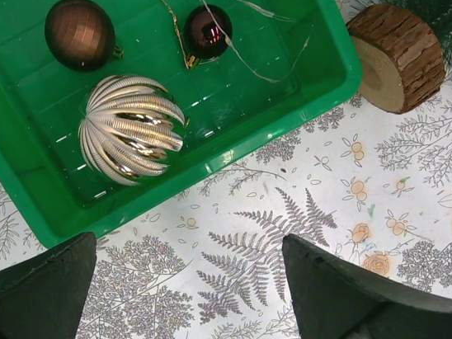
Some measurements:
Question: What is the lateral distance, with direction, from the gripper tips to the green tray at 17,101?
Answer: Left 5.4 in.

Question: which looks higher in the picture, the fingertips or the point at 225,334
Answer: The fingertips.

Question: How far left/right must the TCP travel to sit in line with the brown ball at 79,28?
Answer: Left 2.9 in.

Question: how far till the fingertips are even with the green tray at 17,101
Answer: About 5.4 in.

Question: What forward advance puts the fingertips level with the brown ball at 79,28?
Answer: About 5.5 in.

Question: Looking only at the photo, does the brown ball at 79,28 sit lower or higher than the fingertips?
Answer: Higher.

